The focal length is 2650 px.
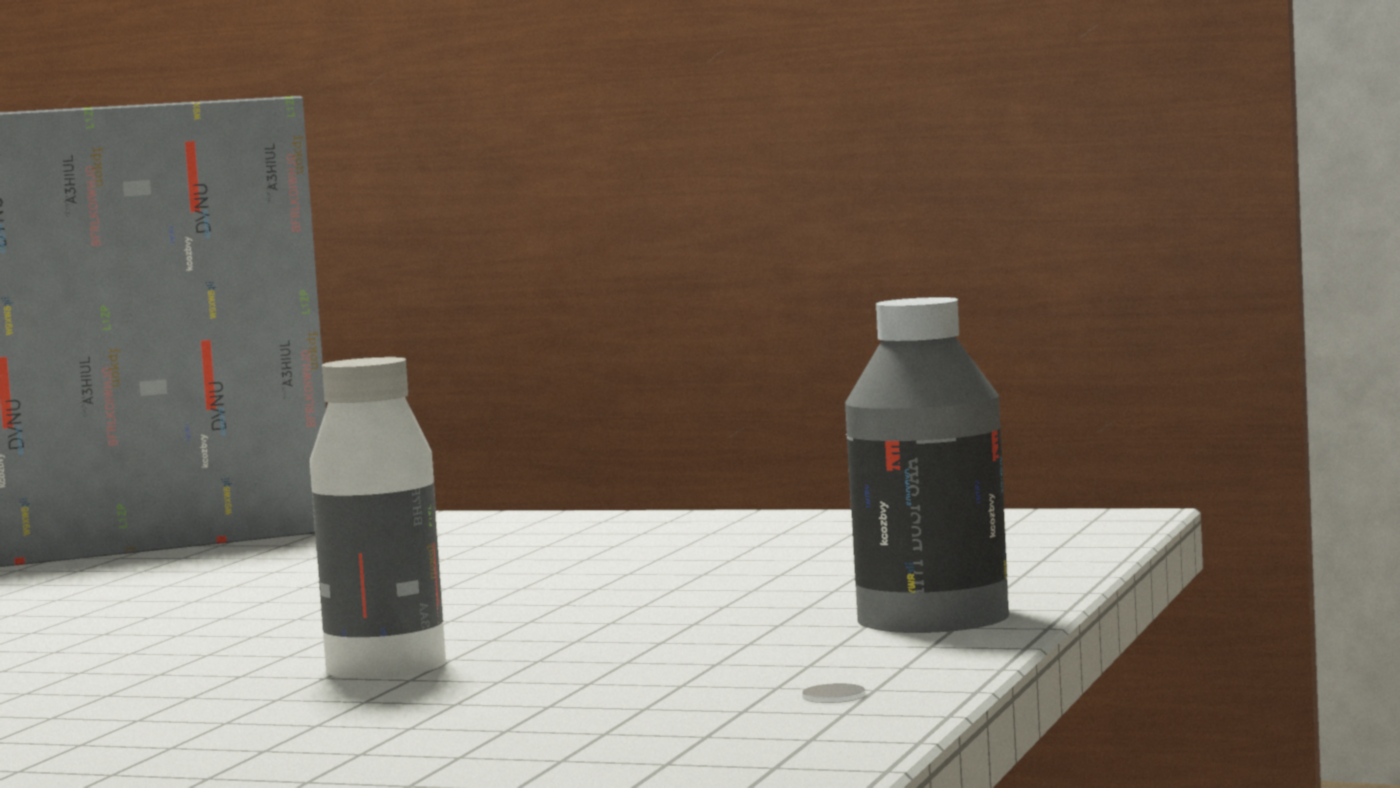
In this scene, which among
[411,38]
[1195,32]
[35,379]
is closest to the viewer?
[35,379]

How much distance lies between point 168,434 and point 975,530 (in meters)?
0.47

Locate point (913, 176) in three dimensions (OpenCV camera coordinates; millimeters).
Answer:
(123, -125, 1523)

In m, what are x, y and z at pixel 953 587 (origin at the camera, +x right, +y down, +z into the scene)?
(0.092, 0.071, 0.965)

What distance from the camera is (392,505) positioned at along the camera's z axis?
0.94 m

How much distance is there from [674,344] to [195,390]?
38.8 cm

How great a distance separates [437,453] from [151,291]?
0.41 meters

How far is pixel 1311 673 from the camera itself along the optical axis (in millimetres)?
1477

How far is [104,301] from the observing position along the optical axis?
1257 mm

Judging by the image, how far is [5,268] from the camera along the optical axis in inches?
48.88

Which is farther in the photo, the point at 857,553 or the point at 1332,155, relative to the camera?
the point at 1332,155

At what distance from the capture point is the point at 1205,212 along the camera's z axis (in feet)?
4.81

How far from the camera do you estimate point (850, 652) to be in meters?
0.94

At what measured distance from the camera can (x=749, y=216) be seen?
1561mm

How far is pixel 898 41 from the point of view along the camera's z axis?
1.52 meters

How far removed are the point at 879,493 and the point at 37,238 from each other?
0.48 metres

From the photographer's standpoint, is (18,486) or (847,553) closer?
(847,553)

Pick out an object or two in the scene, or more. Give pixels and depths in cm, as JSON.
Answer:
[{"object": "bottle", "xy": [926, 479], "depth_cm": 96.1}]
